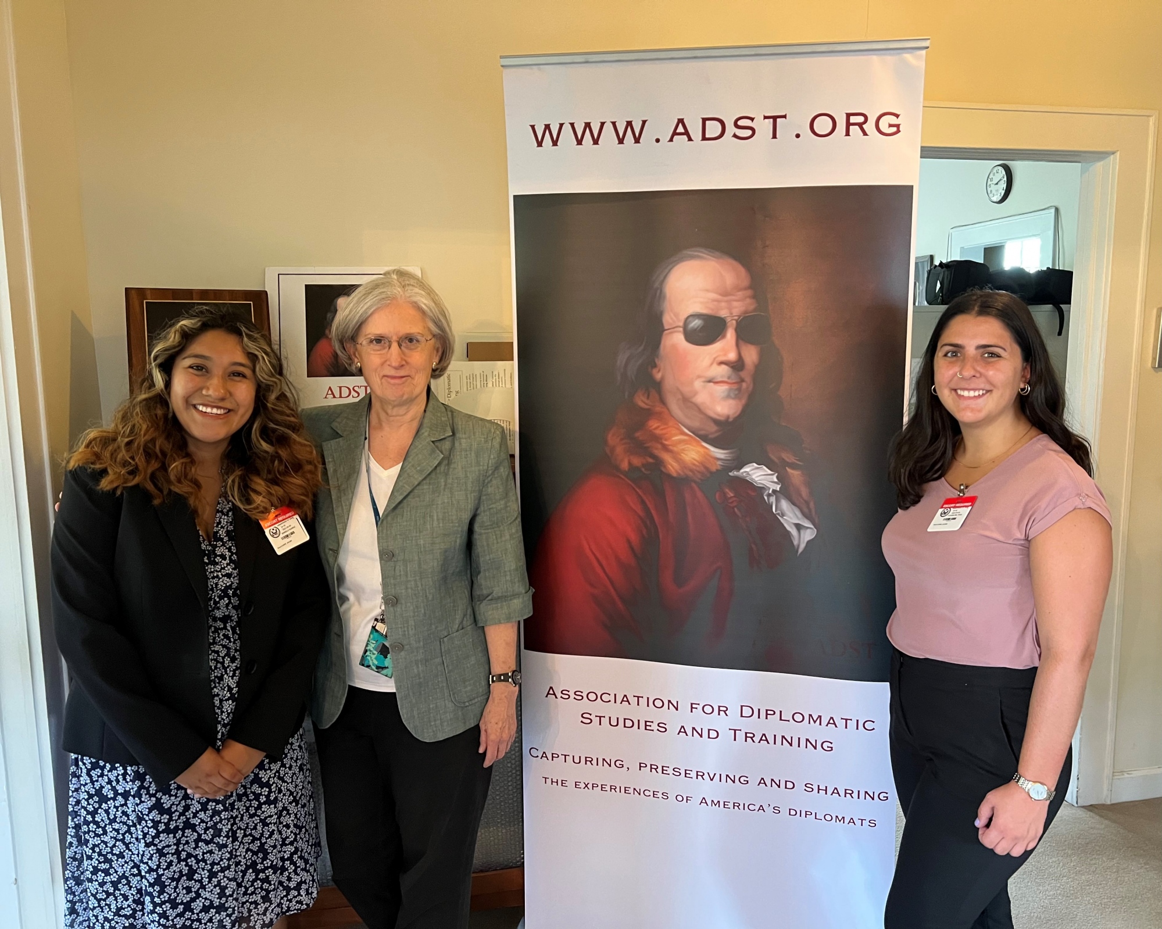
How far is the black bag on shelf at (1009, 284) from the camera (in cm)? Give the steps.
Opposite edges: (989, 273), (1033, 291)
True size ≈ 20.0 cm
Apparent size = sqrt((1033 - 989)^2 + (291 - 273)^2) = 48 px
Focal length ≈ 740 px
Depth = focal length * true size / apparent size = 740 * 20.0 / 48 = 308.3 cm
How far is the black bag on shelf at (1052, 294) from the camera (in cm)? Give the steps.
Opposite edges: (1070, 270), (1058, 335)
True size ≈ 27.7 cm
Apparent size = sqrt((1070 - 1058)^2 + (335 - 270)^2) = 66 px
Depth = focal length * true size / apparent size = 740 * 27.7 / 66 = 310.6 cm
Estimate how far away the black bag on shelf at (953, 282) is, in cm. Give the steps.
Opposite edges: (926, 281), (988, 281)
True size ≈ 27.8 cm
Apparent size = 988 - 926 = 62 px
Depth = focal length * true size / apparent size = 740 * 27.8 / 62 = 331.8 cm
